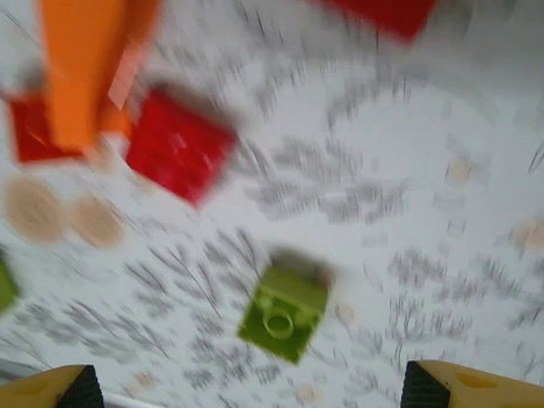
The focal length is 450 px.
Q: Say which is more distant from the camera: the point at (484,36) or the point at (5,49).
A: That would be the point at (5,49).
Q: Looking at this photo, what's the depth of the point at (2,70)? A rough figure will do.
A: Depth: 0.22 m.
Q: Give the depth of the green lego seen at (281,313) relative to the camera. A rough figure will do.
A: 0.20 m, roughly.
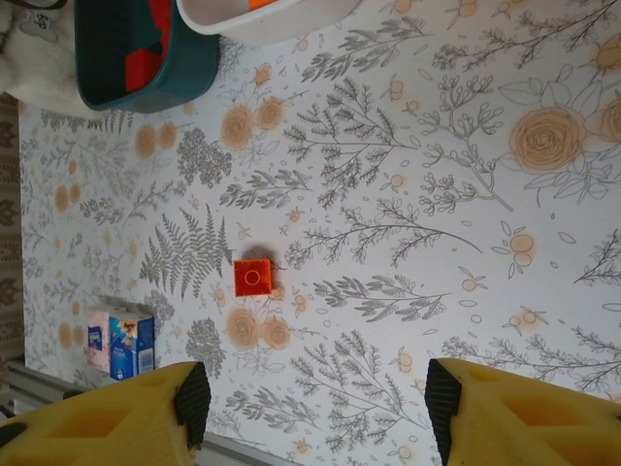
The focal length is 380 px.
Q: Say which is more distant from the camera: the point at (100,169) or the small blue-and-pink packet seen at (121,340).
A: That would be the point at (100,169).
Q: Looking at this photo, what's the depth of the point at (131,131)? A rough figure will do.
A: Depth: 0.46 m.
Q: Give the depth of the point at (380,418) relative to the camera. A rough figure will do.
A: 0.29 m, roughly.
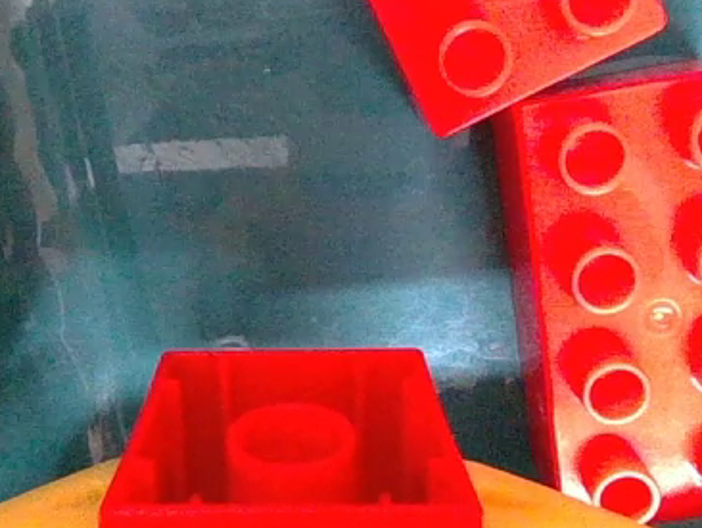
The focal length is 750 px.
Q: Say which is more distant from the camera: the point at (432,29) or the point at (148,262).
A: That would be the point at (148,262).
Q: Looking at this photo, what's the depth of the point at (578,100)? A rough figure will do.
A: Depth: 0.10 m.
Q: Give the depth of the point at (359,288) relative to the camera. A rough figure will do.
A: 0.12 m, roughly.
